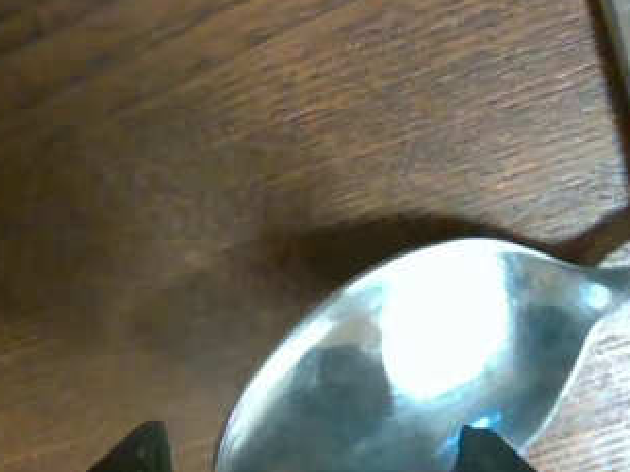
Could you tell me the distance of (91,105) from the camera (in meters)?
0.101

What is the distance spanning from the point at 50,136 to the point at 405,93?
5.5cm

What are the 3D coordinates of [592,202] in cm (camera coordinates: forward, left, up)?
(10.7, -4.4, 0.5)

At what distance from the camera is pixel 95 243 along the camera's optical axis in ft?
0.356

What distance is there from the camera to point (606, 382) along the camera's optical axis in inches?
4.65

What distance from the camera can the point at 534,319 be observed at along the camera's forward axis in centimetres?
11.1

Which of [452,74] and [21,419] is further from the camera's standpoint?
[21,419]

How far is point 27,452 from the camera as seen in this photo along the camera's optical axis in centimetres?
12.3

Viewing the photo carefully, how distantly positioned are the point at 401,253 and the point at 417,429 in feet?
0.106

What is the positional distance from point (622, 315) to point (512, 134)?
3.8cm

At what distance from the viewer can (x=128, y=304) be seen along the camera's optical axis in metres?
0.112

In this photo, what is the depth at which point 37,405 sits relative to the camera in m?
0.119

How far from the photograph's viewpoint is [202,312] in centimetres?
11.3

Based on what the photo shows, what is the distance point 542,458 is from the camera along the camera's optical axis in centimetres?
12.4

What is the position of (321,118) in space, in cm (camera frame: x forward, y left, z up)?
(10.2, -0.1, 1.8)

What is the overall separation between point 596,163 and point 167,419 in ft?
0.279

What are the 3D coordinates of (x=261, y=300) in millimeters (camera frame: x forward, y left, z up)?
(112, 9, -11)

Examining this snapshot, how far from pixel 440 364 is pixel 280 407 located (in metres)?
0.028

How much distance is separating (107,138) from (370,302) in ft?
0.161
